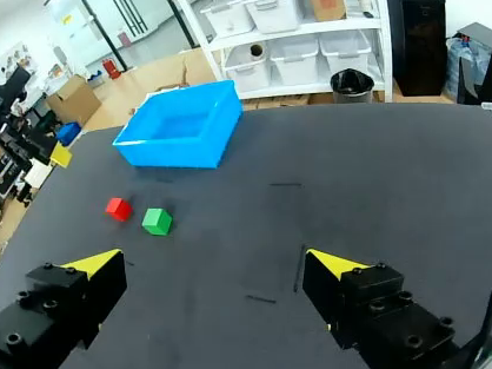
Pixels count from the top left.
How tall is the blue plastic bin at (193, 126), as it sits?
7.1 centimeters.
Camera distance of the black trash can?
126.7 centimeters.
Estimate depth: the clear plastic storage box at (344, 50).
128.2 centimeters.
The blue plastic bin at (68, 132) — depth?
275.4 centimeters.
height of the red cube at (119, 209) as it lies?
2.6 centimeters.
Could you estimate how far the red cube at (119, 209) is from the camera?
40.6 centimeters.
